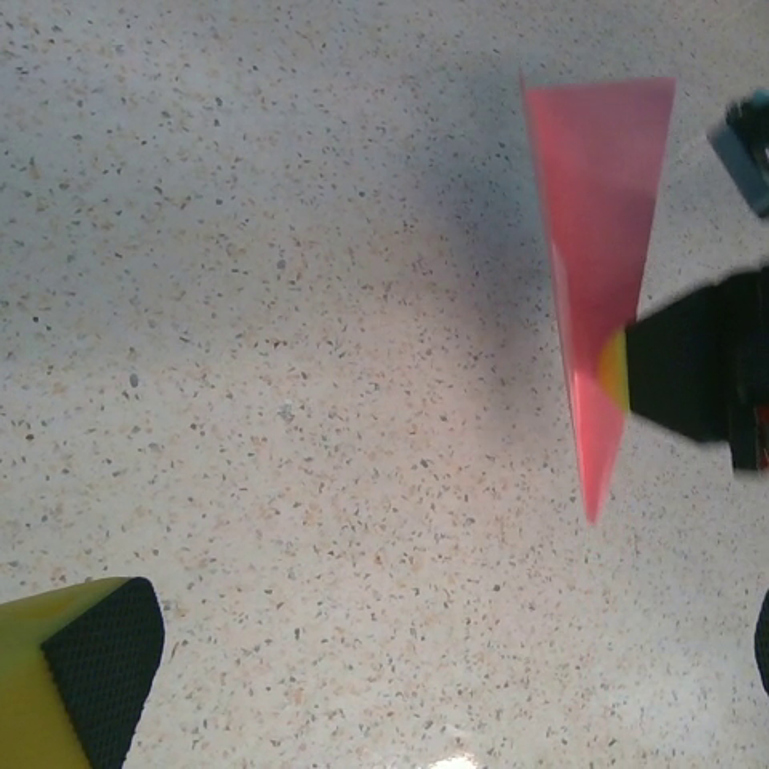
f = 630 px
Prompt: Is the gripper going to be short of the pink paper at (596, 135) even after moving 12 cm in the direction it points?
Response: yes

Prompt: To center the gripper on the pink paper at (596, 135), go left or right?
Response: right

